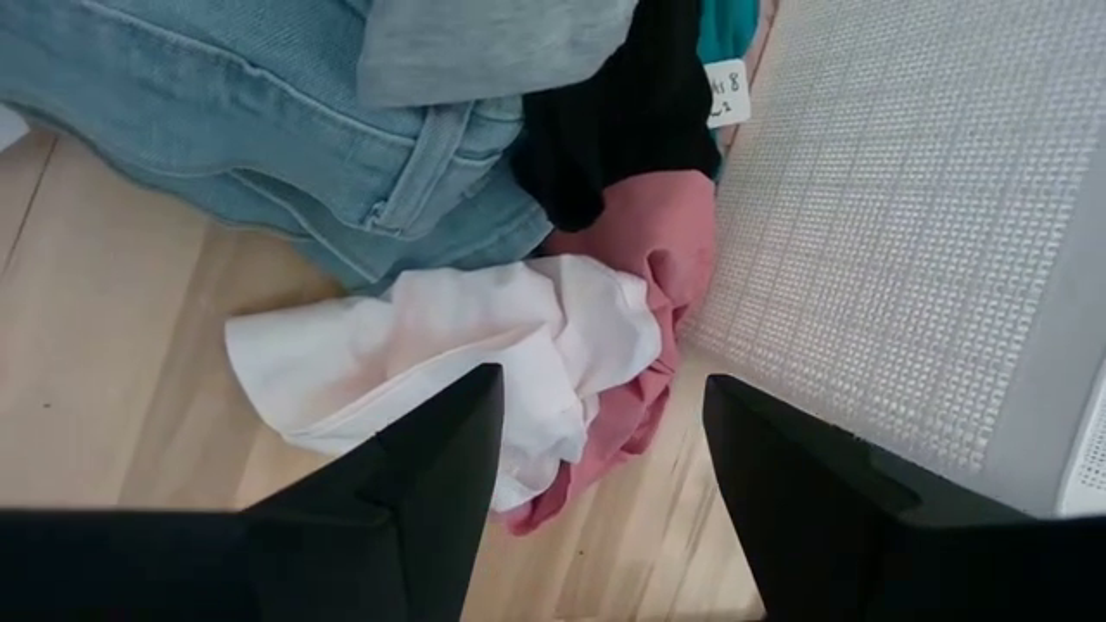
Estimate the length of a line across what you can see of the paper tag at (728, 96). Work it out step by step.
Physical size ≈ 3.5 cm
Opposite edges: (727, 61), (729, 123)
Size in the image = √((729 - 727)² + (123 - 61)²) = 62 px
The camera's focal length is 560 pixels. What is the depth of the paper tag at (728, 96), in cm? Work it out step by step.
Distance = focal length × physical size / size in the image = 560 × 3.5 / 62 = 31.6 cm
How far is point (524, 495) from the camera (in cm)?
30.6
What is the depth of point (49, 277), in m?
0.206
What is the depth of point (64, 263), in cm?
20.8
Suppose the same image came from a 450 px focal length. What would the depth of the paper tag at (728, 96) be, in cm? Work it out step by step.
Distance = focal length × physical size / size in the image = 450 × 3.5 / 62 = 25.4 cm
